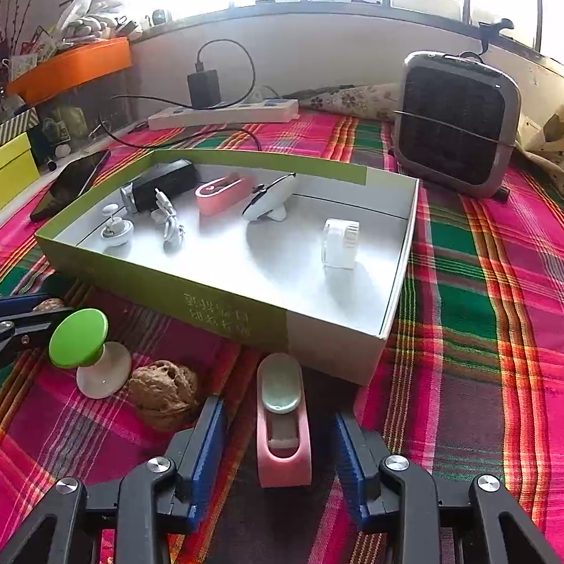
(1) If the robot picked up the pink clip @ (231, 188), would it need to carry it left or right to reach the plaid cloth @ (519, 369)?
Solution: right
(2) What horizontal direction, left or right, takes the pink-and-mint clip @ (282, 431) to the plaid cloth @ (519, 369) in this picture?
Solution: right
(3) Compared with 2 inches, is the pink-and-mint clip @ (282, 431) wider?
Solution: no
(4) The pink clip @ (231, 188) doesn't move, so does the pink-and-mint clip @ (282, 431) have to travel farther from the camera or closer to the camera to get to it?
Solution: farther
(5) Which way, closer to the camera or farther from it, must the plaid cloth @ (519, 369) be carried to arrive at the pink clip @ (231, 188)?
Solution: farther
